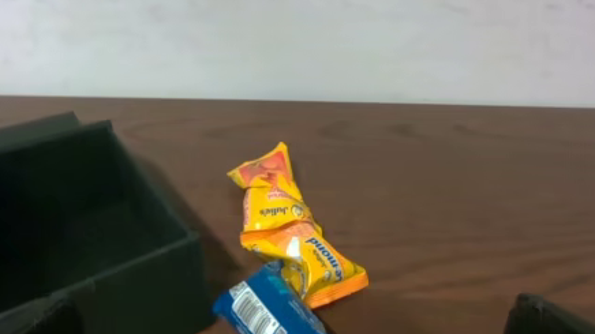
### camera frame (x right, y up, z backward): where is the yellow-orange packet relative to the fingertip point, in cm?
(-0.4, -1.5, -22.5)

